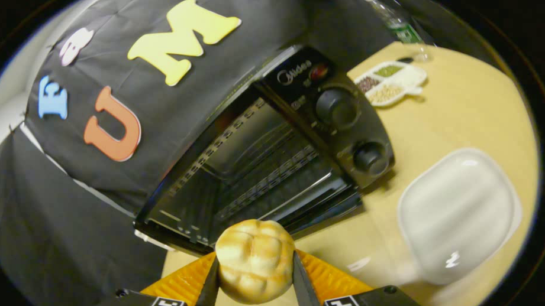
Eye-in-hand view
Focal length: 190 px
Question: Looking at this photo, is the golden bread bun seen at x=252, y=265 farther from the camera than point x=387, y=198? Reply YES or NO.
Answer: NO

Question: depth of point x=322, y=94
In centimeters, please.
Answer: 14.7cm

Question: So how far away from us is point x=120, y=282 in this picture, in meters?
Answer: 0.427m

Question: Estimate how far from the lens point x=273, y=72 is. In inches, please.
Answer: 5.2in

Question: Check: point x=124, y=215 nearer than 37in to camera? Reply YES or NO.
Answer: YES

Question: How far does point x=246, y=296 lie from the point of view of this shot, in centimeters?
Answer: 8.8cm

